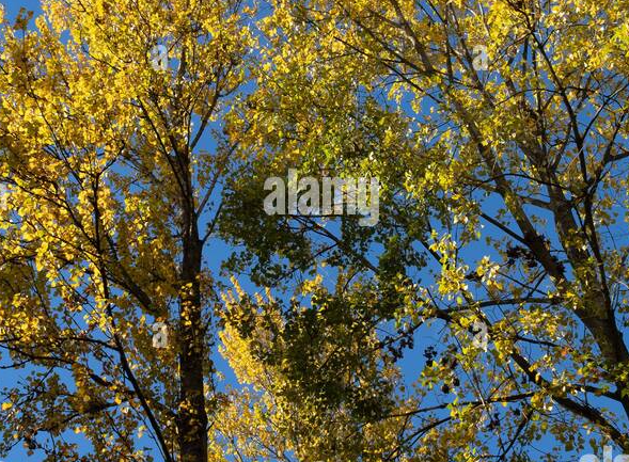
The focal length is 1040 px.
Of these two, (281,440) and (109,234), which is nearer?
(109,234)

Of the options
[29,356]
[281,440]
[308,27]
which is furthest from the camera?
[281,440]

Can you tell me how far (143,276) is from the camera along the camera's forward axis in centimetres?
1230

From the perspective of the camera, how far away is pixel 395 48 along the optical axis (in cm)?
1468

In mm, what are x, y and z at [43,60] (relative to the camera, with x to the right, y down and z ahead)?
(-3386, -2133, 13019)

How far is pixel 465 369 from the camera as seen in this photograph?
11.5 meters

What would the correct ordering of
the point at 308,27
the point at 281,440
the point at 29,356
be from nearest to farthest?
the point at 29,356 < the point at 308,27 < the point at 281,440

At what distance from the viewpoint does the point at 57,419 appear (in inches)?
450

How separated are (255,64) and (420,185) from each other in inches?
132

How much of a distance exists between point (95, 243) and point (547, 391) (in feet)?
17.6

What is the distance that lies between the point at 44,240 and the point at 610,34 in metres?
6.94

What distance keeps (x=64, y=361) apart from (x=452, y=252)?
451 cm

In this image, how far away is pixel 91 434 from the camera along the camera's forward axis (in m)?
11.6

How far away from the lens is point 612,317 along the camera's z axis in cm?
1169

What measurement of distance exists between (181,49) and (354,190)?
3.25 metres

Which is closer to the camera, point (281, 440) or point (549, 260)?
point (549, 260)

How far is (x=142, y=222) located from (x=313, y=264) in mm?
2140

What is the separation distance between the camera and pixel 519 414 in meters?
11.8

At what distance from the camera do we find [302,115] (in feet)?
41.5

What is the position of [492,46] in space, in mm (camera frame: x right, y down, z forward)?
(2228, -2308, 12993)

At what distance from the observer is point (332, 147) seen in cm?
1196

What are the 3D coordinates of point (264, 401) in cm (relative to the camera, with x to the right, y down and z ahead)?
(-82, 279, 1690)

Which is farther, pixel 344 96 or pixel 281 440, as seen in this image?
pixel 281 440
